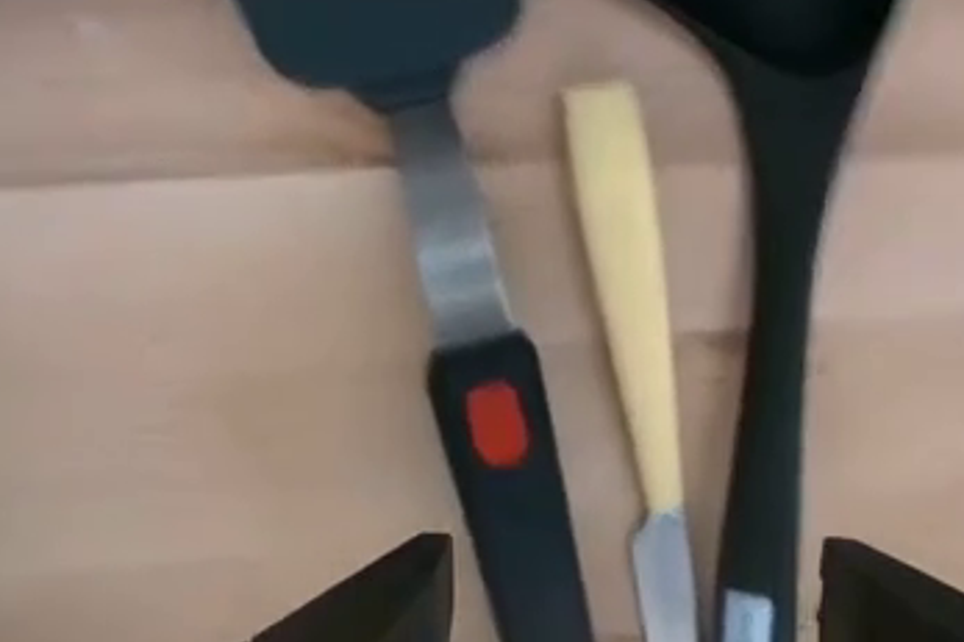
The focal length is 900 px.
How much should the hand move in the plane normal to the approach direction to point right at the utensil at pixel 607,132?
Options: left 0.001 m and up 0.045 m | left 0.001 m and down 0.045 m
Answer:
left 0.001 m and up 0.045 m
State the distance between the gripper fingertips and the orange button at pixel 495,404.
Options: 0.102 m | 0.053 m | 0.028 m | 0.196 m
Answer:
0.102 m
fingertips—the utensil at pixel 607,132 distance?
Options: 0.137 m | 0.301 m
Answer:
0.137 m
